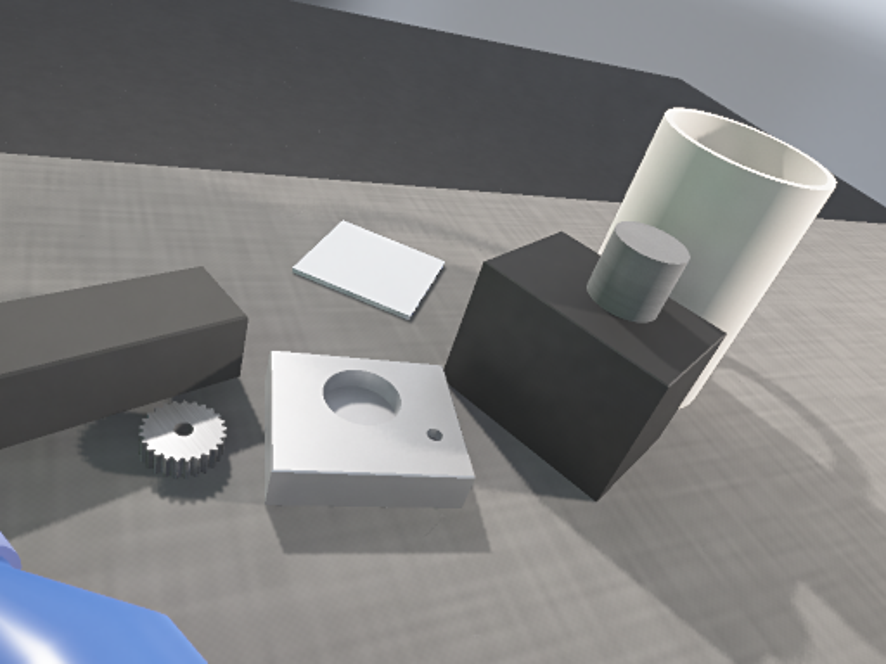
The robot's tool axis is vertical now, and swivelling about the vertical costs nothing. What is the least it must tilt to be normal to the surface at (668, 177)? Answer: 90 degrees.
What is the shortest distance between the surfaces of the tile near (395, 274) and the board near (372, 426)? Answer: 4.7 cm.
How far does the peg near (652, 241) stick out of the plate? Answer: 2.4 cm.
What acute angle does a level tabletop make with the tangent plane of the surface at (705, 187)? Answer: 90 degrees.
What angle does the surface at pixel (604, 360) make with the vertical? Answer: 0 degrees.
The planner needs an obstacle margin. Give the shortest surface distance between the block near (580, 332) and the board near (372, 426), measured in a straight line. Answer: 1.1 cm.
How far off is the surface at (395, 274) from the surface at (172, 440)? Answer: 14.5 cm.
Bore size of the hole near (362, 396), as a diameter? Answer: 2.7 cm.
